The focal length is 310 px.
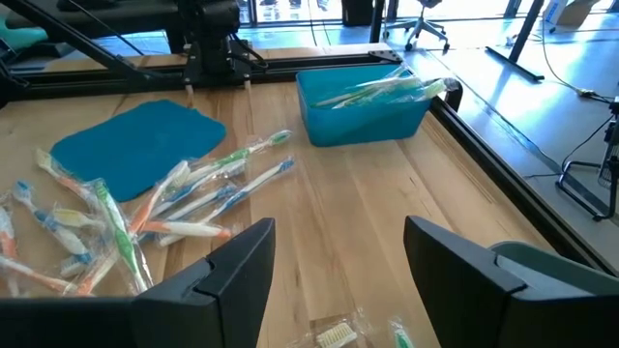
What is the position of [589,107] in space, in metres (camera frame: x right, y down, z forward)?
(1.966, -0.471, 2.230)

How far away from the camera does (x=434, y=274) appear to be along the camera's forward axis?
0.084m

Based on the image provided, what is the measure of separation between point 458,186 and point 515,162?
1664mm

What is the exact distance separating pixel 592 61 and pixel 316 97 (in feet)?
11.643

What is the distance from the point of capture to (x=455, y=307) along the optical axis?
0.076m

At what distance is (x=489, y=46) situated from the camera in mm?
3019

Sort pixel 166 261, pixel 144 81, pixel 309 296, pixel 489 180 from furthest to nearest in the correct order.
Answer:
pixel 144 81
pixel 489 180
pixel 166 261
pixel 309 296

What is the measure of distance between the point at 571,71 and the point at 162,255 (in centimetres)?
346.3

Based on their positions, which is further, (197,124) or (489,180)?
(197,124)

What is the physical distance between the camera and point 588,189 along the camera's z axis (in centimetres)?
158.8

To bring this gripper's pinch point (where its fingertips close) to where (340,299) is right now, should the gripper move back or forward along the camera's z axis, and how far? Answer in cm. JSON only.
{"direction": "forward", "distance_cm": 18.0}

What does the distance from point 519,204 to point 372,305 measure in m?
0.233

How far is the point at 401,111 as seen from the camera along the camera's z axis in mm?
447

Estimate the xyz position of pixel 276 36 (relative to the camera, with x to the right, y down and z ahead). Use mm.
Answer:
(-404, -1397, 3183)

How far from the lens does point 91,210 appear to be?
0.335 m

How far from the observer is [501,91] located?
2.421 meters

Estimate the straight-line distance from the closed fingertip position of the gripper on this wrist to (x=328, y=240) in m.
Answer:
0.236

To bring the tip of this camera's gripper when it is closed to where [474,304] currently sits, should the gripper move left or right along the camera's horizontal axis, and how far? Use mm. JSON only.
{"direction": "right", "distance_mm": 24}

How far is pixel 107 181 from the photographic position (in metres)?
0.394

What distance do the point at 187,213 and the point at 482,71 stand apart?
2.968 m

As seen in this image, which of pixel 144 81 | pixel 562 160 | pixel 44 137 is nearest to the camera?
pixel 44 137

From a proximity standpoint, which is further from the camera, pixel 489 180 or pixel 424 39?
pixel 424 39

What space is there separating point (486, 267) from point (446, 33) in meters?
3.621

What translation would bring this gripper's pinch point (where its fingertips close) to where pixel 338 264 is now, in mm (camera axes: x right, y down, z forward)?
(13, 74, 208)

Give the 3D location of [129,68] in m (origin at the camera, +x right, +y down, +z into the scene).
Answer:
(-0.332, -0.187, 0.553)

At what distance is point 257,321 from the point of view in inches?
3.30

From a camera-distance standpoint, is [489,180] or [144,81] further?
[144,81]
